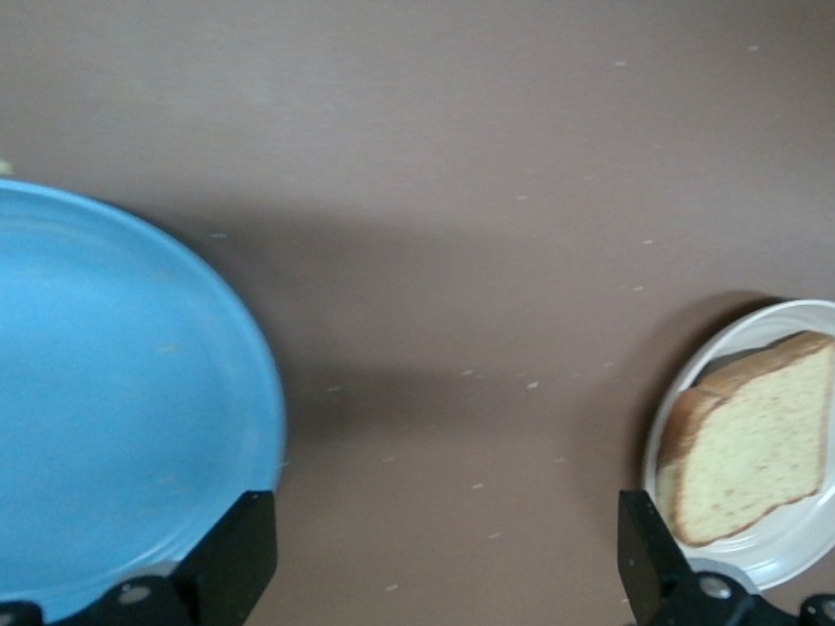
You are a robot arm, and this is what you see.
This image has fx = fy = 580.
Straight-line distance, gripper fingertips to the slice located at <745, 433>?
The slice located at <745, 433> is 23 centimetres away.
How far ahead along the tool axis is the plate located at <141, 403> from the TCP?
Around 8 centimetres forward.
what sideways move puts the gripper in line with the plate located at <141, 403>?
Probably 14 centimetres left.
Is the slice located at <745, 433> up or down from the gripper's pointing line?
The gripper should go down.
